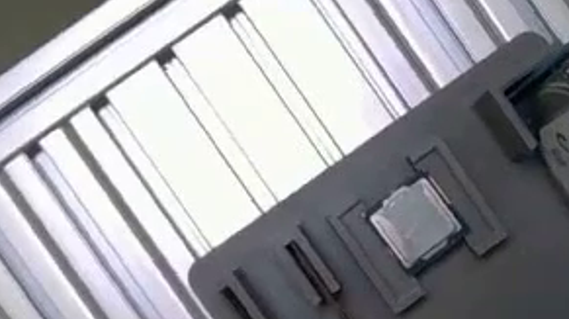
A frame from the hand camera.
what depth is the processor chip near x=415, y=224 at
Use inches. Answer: about 14.1 in
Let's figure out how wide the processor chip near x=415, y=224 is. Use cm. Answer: about 3.3 cm
